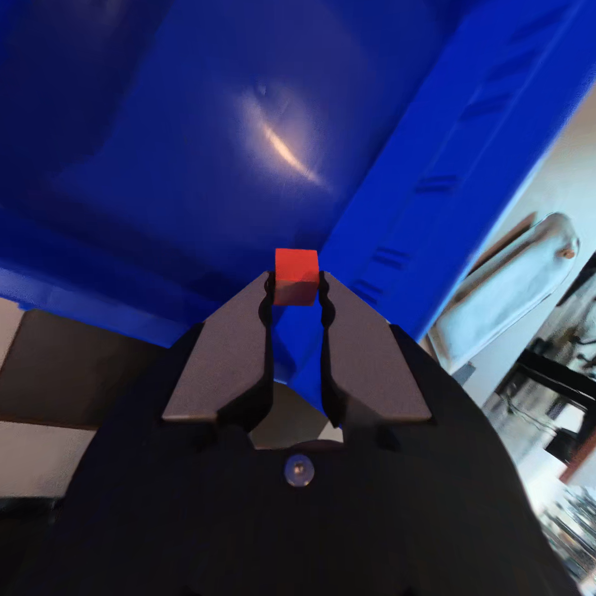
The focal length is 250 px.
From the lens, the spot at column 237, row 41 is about 13.6 cm away.
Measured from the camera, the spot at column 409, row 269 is 12.9 cm away.
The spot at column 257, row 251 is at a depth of 17.8 cm.
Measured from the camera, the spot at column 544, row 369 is 113.3 cm away.
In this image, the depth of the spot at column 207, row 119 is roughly 14.2 cm.
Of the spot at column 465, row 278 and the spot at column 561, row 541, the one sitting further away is the spot at column 561, row 541.
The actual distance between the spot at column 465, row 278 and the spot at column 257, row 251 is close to 22.4 cm.
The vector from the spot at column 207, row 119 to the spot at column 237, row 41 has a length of 4.3 cm.
